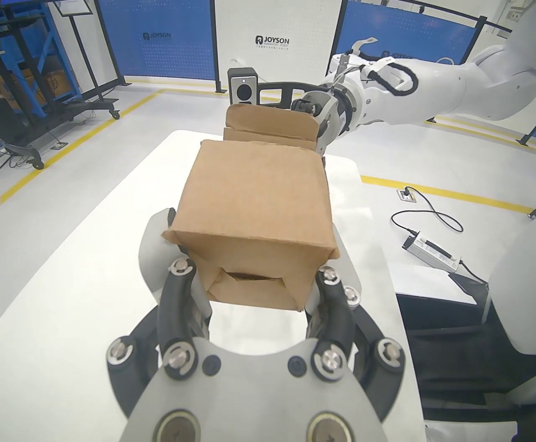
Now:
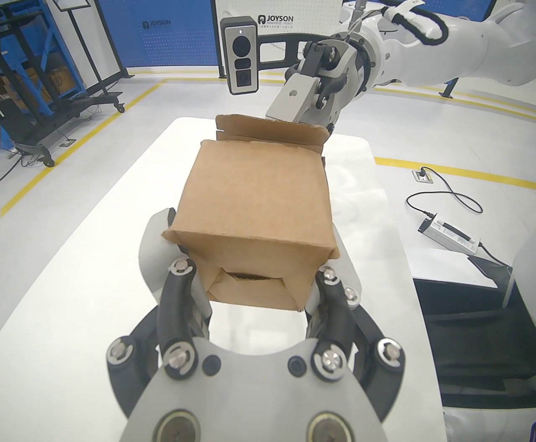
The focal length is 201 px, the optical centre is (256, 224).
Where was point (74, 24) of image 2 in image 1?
[74, 29]
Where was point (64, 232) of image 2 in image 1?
[49, 237]
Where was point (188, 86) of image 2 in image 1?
[184, 97]
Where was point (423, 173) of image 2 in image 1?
[407, 192]
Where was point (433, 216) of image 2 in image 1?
[416, 233]
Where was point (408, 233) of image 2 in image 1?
[392, 250]
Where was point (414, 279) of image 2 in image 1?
[397, 295]
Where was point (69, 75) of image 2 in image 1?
[65, 79]
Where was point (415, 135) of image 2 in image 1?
[400, 156]
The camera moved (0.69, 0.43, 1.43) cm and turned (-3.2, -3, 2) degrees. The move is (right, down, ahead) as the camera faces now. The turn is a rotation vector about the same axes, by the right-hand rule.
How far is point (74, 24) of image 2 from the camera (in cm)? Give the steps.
In image 1: (74, 29)
Lens distortion: too large to triangulate
Estimated depth ~ 189.3 cm
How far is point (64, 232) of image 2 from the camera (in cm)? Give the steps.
In image 1: (49, 237)
Lens distortion: too large to triangulate
Estimated depth ~ 110.2 cm
